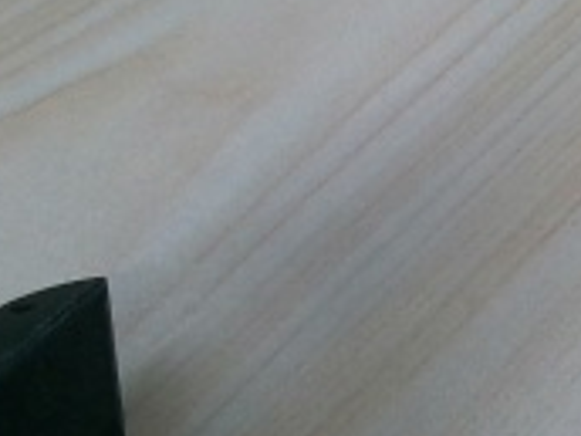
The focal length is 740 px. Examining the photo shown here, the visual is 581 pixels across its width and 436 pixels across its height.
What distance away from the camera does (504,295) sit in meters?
0.108

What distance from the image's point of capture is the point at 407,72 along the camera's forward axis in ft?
0.414

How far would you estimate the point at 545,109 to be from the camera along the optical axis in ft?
0.400

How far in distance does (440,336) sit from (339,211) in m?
0.025

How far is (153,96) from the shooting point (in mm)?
127

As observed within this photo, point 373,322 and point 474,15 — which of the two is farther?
point 474,15

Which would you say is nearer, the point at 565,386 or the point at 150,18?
the point at 565,386

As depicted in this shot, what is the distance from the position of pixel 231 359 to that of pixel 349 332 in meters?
0.017

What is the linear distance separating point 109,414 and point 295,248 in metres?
0.039

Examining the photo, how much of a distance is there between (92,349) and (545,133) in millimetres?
80

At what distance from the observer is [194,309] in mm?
110

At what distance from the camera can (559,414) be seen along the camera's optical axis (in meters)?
0.100

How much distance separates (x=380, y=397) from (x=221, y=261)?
0.103 ft

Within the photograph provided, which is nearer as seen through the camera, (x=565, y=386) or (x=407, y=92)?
(x=565, y=386)

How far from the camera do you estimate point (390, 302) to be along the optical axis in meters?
0.109

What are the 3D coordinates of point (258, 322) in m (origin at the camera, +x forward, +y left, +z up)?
(0.109, 0.004, -0.015)

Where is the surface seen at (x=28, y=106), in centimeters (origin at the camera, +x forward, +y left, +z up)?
(12.7, 4.2, 1.8)

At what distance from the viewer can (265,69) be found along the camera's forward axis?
128 millimetres

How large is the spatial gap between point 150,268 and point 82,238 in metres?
0.012

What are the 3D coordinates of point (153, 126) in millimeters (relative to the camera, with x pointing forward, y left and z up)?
(124, 22, 15)

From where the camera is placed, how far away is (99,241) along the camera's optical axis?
11.6 cm
